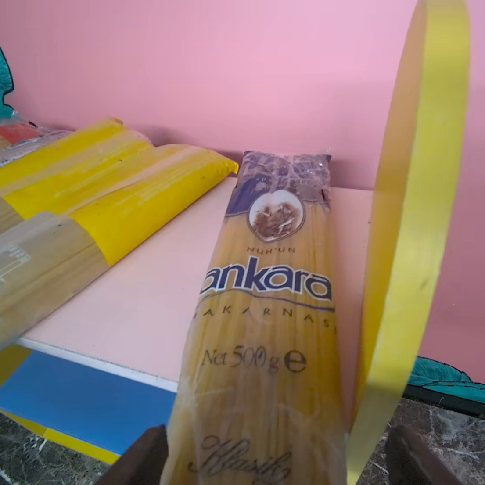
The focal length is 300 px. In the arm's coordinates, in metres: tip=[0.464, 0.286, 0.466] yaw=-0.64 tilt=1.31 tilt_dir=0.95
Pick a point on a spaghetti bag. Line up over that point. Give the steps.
Spaghetti bag: pixel (256, 461)
Going straight down, the gripper lands at: (272, 446)
Offset right in the picture ~ -0.006 m
Offset up in the picture ~ -0.004 m
Picture right, in the arm's axes = (cos(yaw), sin(yaw)) = (cos(-0.64), sin(-0.64)) = (0.802, -0.597)
Picture up, in the arm's axes = (-sin(yaw), cos(yaw)) = (0.597, 0.802)
Move = offset right * picture right + offset up * picture up = -0.006 * (0.802, -0.597) + (-0.004) * (0.597, 0.802) = (-0.007, 0.000) m
New position = tip + move = (0.464, 0.286) + (-0.007, 0.000) = (0.457, 0.286) m
Distance to move = sqrt((-0.007)**2 + 0.000**2) = 0.007 m
Lined up before moving (within 0.02 m)? 0.007 < 0.02, so yes
